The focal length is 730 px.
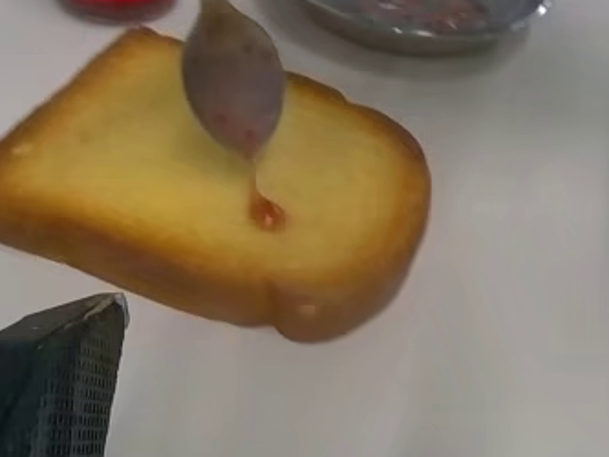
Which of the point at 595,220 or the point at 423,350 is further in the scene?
the point at 595,220

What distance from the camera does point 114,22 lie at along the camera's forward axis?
1.080ft

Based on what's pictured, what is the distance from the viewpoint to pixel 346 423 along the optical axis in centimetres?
20.3

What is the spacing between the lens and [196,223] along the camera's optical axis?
21.9cm

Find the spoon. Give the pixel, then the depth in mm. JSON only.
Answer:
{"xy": [220, 37], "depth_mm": 212}

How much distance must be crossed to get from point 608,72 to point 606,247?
0.122 meters

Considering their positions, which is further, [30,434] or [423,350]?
[423,350]

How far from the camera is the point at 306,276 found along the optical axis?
0.209 m

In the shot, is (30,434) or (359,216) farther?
(359,216)

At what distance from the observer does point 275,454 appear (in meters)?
0.194

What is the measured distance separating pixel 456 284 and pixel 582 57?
0.563 ft

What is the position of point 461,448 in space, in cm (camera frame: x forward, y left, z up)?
(20.0, -4.4, -6.2)

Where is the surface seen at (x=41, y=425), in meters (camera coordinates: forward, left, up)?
(0.072, 0.026, -0.020)

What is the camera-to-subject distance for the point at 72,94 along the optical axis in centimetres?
26.1

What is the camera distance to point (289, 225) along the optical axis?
0.727 ft

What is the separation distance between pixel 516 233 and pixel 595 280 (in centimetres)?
3.2

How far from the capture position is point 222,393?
206 millimetres

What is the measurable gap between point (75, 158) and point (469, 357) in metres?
0.141
